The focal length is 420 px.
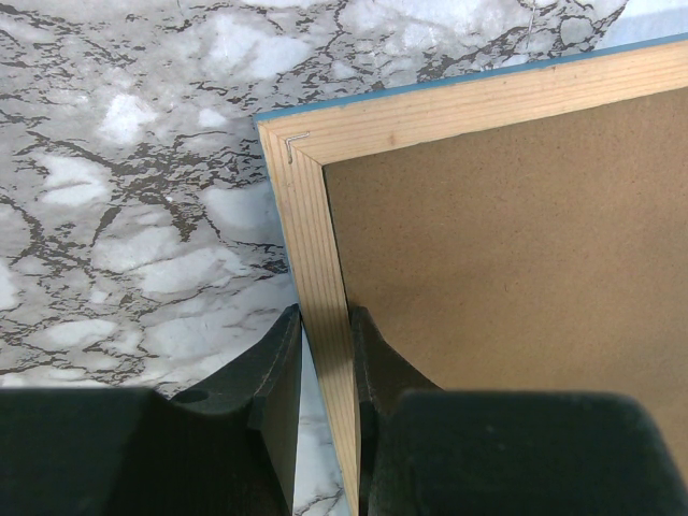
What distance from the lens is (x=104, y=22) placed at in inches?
4.25

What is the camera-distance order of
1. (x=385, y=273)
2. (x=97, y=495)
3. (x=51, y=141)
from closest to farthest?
(x=97, y=495) → (x=51, y=141) → (x=385, y=273)

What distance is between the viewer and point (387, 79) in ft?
0.43

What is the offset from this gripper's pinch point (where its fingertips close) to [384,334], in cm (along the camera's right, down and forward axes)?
(2.0, 0.8, 0.7)

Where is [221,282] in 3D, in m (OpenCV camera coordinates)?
(-0.043, 0.006, 0.144)

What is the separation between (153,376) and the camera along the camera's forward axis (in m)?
0.15

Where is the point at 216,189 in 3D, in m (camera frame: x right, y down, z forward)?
(-0.041, -0.023, 0.132)

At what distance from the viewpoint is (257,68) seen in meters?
0.12

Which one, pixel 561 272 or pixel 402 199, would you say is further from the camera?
pixel 561 272

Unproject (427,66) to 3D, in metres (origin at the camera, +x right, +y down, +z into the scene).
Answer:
(0.025, -0.062, 0.132)

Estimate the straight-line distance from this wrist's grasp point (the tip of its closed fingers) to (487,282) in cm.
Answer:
6.0

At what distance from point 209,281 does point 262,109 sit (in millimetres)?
59

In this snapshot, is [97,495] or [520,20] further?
[520,20]

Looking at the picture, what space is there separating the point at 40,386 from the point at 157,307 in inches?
1.94

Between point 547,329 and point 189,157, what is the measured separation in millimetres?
150

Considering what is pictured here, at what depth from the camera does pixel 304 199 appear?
0.12 m

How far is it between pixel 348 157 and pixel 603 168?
0.308 feet

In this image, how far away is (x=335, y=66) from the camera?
4.95 inches

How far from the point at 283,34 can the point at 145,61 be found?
3.8 cm

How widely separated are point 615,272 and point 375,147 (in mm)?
116

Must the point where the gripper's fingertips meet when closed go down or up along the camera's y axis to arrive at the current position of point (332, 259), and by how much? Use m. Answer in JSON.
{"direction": "up", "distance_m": 0.020}

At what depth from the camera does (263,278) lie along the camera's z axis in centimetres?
14.7

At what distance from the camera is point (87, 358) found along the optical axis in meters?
0.14

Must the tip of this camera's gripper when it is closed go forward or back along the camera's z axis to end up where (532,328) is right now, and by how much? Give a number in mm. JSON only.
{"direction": "forward", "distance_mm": 22}

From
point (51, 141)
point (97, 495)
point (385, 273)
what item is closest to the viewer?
point (97, 495)

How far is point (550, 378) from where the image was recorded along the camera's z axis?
0.608 ft

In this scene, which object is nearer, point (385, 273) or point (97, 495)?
point (97, 495)
